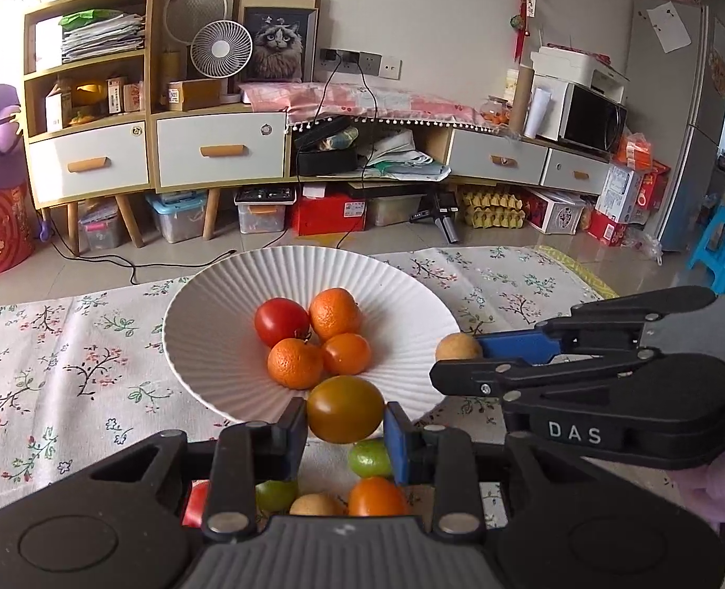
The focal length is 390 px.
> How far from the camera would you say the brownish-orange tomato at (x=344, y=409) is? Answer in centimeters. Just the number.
14
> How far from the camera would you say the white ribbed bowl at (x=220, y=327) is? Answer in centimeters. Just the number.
27
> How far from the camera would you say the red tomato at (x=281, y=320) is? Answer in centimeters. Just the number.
27
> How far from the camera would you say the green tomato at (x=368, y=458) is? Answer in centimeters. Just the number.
20
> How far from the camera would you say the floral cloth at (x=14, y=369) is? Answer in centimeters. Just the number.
22
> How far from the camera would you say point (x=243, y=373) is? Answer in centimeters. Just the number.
24
